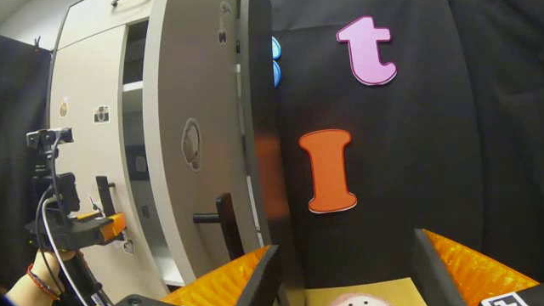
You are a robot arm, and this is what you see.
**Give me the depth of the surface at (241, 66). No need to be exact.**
0.34 m

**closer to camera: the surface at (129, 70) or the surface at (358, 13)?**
the surface at (129, 70)

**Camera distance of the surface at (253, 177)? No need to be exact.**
0.36 m

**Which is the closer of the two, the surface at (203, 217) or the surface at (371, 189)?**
the surface at (203, 217)

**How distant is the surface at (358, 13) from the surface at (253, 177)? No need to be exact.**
0.64 m

